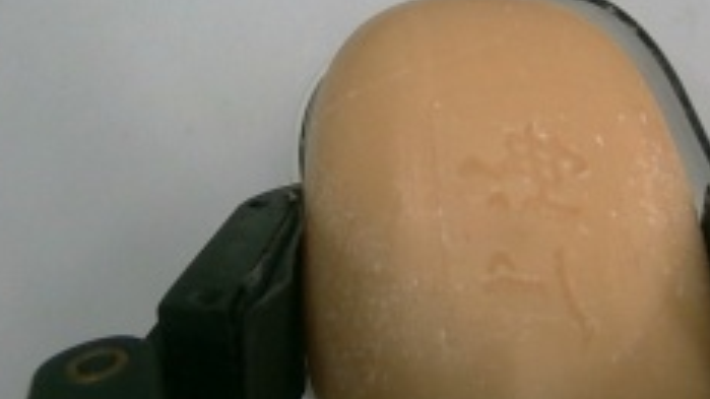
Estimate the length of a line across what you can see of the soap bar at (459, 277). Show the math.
Physical size ~ 5.2 cm
Edge pixels: (306, 277), (708, 277)
Size in pixels = 708 - 306 = 402 px
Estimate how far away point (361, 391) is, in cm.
7.6
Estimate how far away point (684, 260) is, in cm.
8.4
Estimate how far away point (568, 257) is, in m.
0.08
